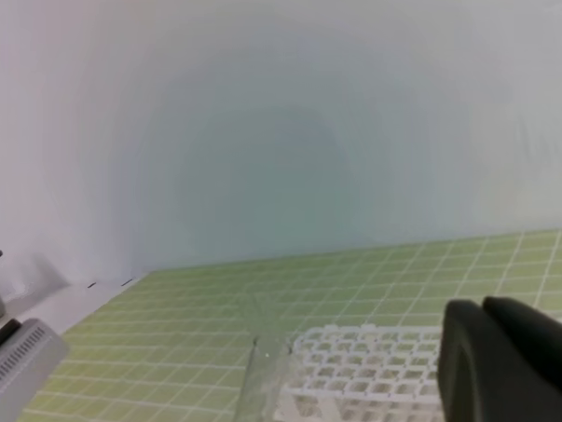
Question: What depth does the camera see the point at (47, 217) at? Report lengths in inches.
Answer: Depth: 54.4 in.

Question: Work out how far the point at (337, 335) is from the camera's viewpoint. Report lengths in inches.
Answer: It's roughly 21.4 in from the lens.

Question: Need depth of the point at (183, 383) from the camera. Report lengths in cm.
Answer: About 71.1 cm from the camera.

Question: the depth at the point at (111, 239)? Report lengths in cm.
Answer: Its depth is about 129.4 cm.

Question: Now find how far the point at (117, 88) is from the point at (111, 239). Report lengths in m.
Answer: Best guess: 0.372 m.

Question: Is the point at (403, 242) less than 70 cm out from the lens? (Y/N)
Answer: N

